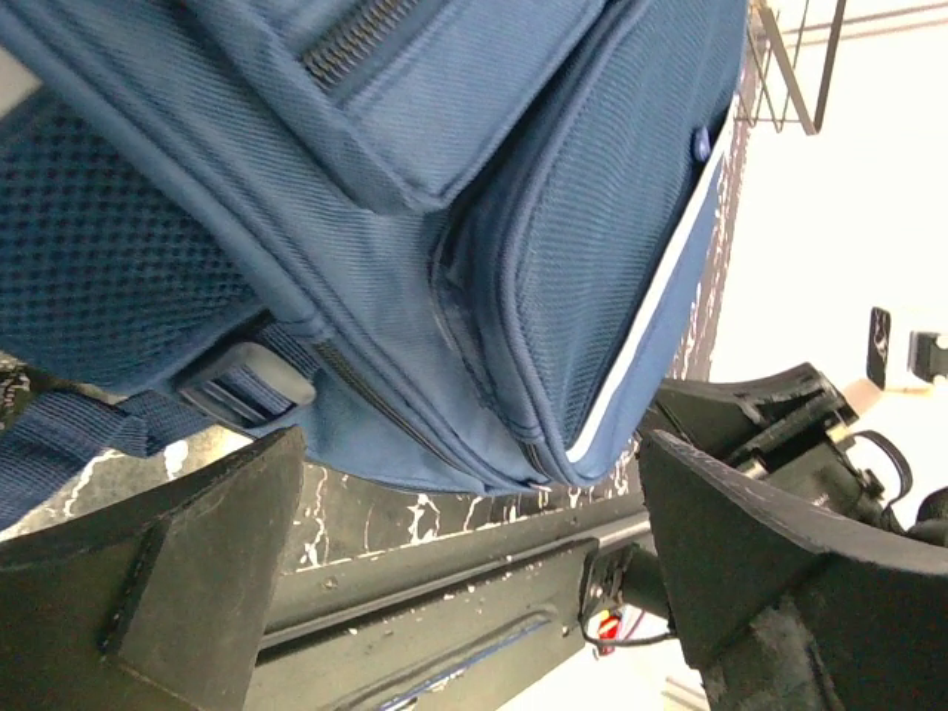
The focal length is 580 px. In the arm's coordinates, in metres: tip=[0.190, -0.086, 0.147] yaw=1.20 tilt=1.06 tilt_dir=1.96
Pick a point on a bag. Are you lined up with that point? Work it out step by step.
Bag: at (396, 228)
Going straight down, the gripper lands at: (402, 417)
Offset right in the picture ~ -0.007 m
Offset up in the picture ~ 0.052 m
Picture right, in the arm's axes = (cos(yaw), sin(yaw)) = (cos(1.20), sin(1.20)) = (0.362, 0.932)
Picture up, in the arm's axes = (-sin(yaw), cos(yaw)) = (-0.932, 0.362)
Move = offset right * picture right + offset up * picture up = -0.007 * (0.362, 0.932) + 0.052 * (-0.932, 0.362) = (-0.051, 0.012) m
Goal = tip + move = (0.190, -0.086) + (-0.051, 0.012) = (0.139, -0.074) m
Distance to move = sqrt((-0.051)**2 + 0.012**2) = 0.052 m
Lined up (within 0.02 m)? 0.052 >= 0.02, so no
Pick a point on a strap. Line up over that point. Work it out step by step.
Strap: at (64, 430)
Going straight down, the gripper lands at: (402, 417)
Offset right in the picture ~ -0.051 m
Offset up in the picture ~ -0.015 m
Picture right, in the arm's axes = (cos(yaw), sin(yaw)) = (cos(1.20), sin(1.20)) = (0.362, 0.932)
Picture up, in the arm's axes = (-sin(yaw), cos(yaw)) = (-0.932, 0.362)
Move = offset right * picture right + offset up * picture up = -0.051 * (0.362, 0.932) + (-0.015) * (-0.932, 0.362) = (-0.004, -0.053) m
Goal = tip + move = (0.190, -0.086) + (-0.004, -0.053) = (0.186, -0.139) m
Distance to move = sqrt((-0.004)**2 + (-0.053)**2) = 0.053 m
Lined up already (within 0.02 m)? 0.053 >= 0.02, so no
